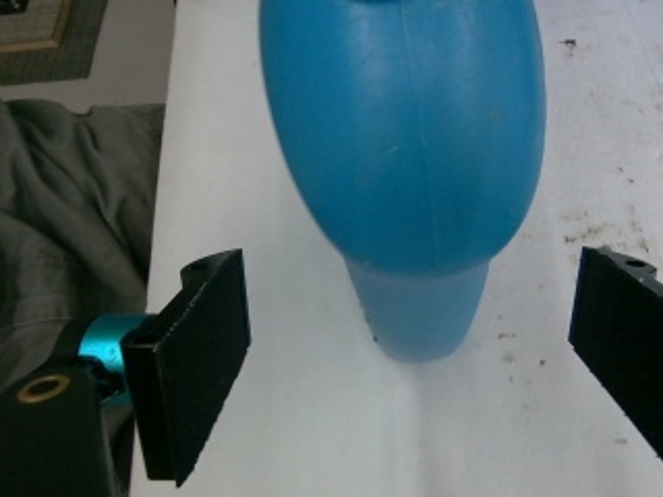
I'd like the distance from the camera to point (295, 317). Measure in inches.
9.2 inches

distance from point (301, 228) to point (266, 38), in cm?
17.2 centimetres

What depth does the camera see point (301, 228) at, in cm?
25.2 centimetres

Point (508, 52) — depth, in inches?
2.9 inches

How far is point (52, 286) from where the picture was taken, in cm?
28.9 centimetres

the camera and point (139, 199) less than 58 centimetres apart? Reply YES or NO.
YES

